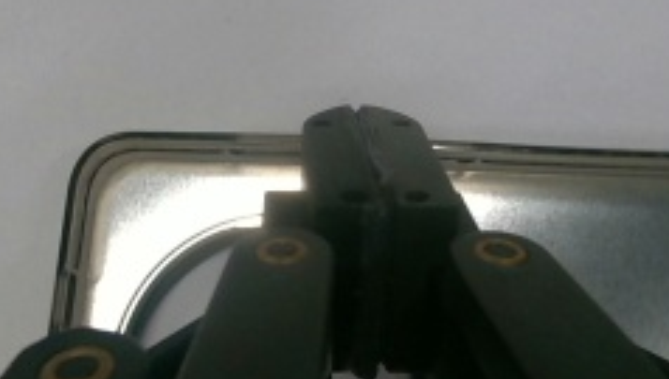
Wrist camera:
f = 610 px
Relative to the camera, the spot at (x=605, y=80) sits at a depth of 4.7 in.
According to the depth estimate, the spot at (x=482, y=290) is 2.9 in from the camera.
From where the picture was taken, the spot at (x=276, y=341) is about 2.5 in away.
